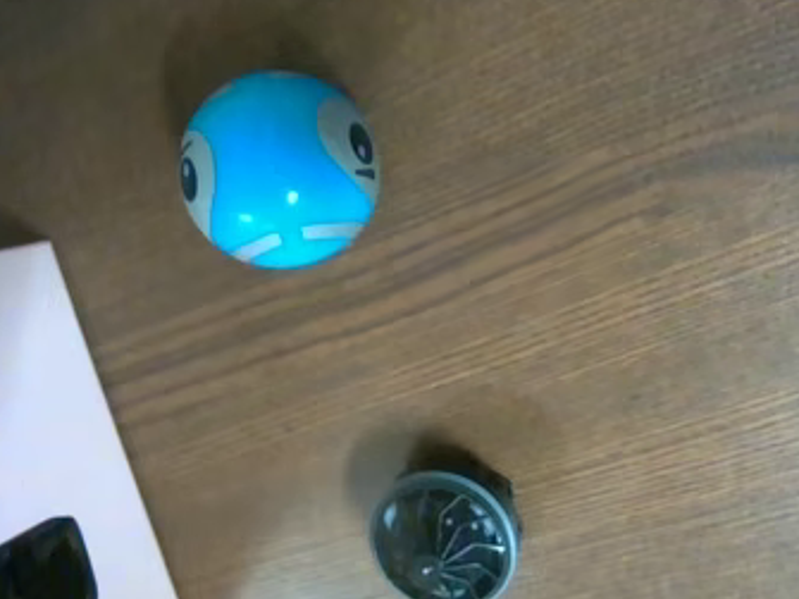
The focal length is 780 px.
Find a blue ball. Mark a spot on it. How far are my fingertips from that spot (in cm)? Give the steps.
Where the fingertips would meet: pixel (461, 561), depth ≈ 9.5 cm
Blue ball: pixel (275, 163), depth ≈ 21.6 cm
Ahead = object depth - fingertip depth = 21.6 - 9.5 = 12.1 cm
Right of the fingertips ≈ -5.2 cm
Down from the fingertips ≈ -6.6 cm
Total distance = √(ahead² + right² + down²) = √(12.1² + (-5.2)² + (-6.6)²) = 14.7 cm
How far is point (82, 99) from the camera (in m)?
0.291
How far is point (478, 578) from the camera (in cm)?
26.4
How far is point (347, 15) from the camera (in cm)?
26.1
